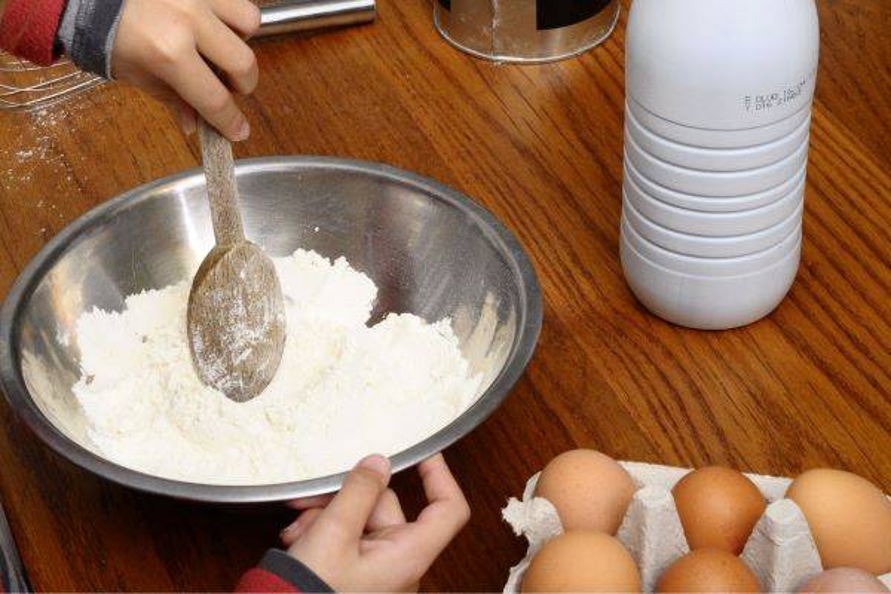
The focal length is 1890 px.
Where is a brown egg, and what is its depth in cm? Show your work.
Position in the image: (587, 490)
Endpoints: (542, 471), (627, 510)
Span in pixels = sqrt((627 - 542)^2 + (510 - 471)^2) = 94 px
True span ≈ 4.3 cm
Depth = focal length * true span / span in pixels = 1890 * 4.3 / 94 = 86.5 cm
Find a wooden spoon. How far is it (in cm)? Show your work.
Position in the image: (232, 293)
Endpoints: (211, 126), (244, 400)
Span in pixels = sqrt((244 - 211)^2 + (400 - 126)^2) = 276 px
True span ≈ 14.8 cm
Depth = focal length * true span / span in pixels = 1890 * 14.8 / 276 = 101.3 cm
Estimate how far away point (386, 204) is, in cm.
109.4
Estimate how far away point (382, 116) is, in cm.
124.3
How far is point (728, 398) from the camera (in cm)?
101.0
